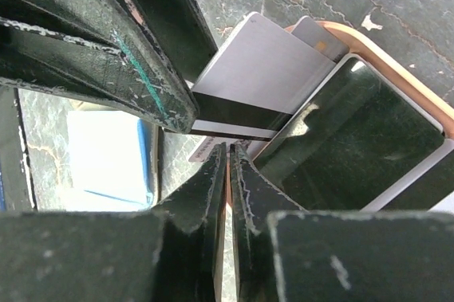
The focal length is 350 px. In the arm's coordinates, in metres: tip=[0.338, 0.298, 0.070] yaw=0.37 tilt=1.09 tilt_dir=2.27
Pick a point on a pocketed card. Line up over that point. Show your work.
Pocketed card: pixel (309, 31)
Going straight down, the gripper lands at: (270, 150)
Gap right in the image ≈ 0.036 m
Gap up in the image ≈ 0.048 m
Image right, in the arm's axes = (cos(yaw), sin(yaw)) = (cos(0.37), sin(0.37)) = (0.932, 0.362)
Image up, in the arm's axes = (-sin(yaw), cos(yaw)) = (-0.362, 0.932)
Move = gap right · image right + gap up · image up = 0.036 · (0.932, 0.362) + 0.048 · (-0.362, 0.932) = (0.016, 0.058) m
Target = tip + move = (0.338, 0.298) + (0.016, 0.058) = (0.354, 0.356) m
Length of the move = √(0.016² + 0.058²) = 0.060 m
Already lined up (within 0.02 m)? 0.060 ≥ 0.02, so no
